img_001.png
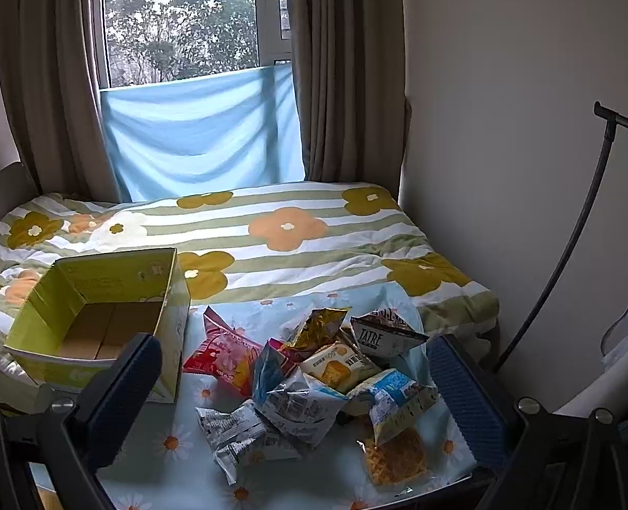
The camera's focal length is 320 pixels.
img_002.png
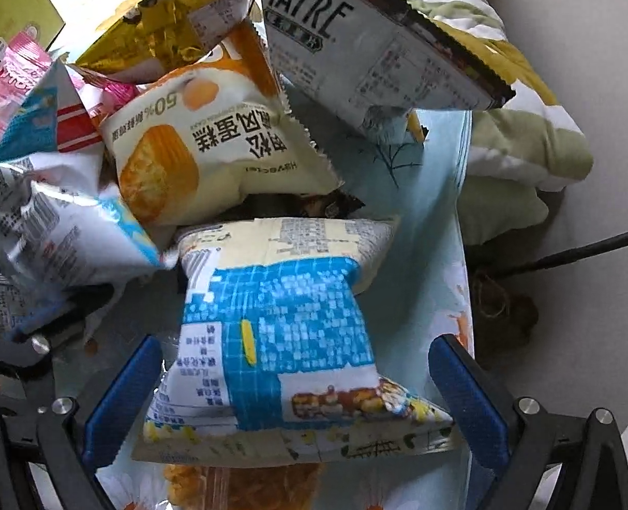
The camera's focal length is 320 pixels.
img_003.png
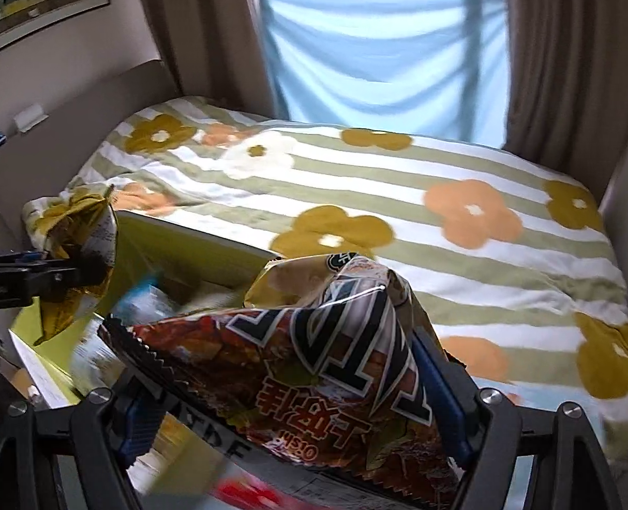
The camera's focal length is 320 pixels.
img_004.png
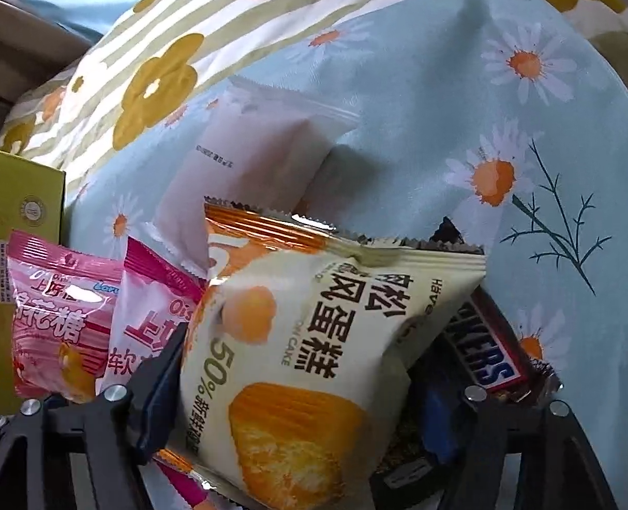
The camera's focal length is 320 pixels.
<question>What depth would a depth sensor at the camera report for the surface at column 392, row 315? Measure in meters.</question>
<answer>0.077</answer>
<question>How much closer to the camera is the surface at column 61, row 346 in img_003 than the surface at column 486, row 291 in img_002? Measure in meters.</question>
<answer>0.256</answer>
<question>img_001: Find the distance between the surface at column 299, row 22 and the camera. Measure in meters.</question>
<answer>1.137</answer>
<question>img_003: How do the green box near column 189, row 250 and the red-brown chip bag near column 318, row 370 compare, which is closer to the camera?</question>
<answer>red-brown chip bag</answer>
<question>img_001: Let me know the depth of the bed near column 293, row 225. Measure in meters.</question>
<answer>1.198</answer>
